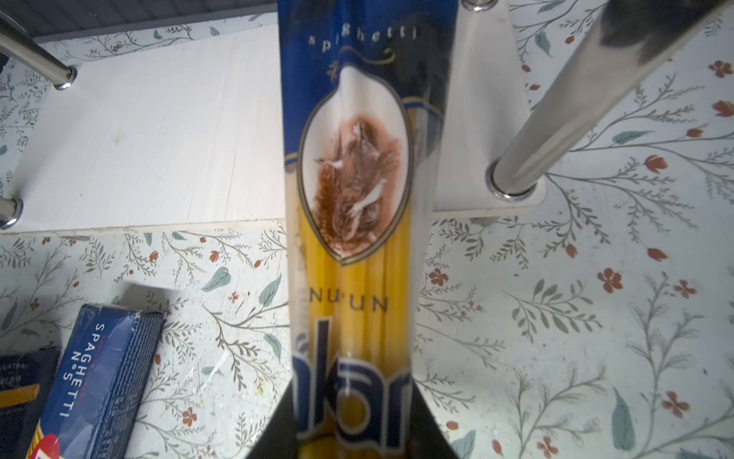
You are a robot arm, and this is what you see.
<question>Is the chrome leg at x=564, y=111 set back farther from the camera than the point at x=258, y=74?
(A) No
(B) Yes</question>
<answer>A</answer>
